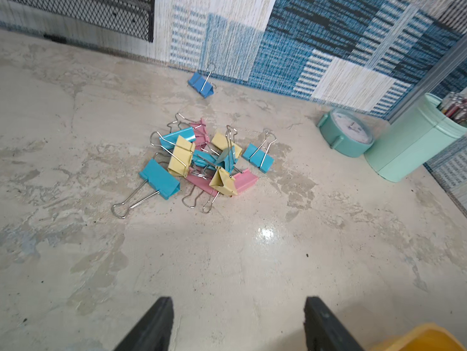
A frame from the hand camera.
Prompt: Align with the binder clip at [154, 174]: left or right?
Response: Left, no doubt.

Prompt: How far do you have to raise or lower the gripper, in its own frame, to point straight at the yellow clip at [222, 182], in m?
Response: The TCP, moving up or down in the end effector's frame to center on the yellow clip at [222, 182], needs to go 0.038 m down.

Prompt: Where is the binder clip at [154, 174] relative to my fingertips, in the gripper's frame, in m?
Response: You'd move 0.115 m left, 0.028 m down and 0.198 m forward.

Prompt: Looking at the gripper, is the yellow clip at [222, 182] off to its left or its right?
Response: The answer is left.

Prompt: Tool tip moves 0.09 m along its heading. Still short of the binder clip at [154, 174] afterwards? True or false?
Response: True.

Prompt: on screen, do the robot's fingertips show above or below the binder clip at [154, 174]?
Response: The robot's fingertips appear below the binder clip at [154, 174] in the picture.

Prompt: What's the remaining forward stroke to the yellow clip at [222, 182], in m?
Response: Something like 0.196 m.

